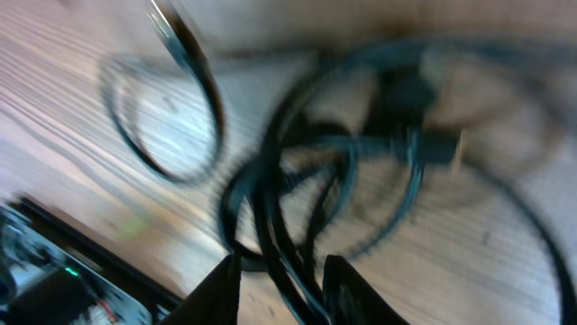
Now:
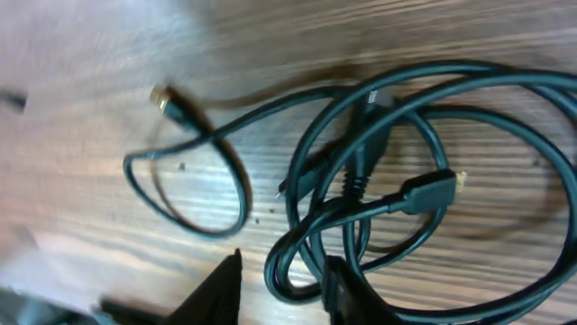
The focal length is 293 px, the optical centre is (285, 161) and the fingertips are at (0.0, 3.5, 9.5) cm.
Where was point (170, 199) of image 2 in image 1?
[140, 127]
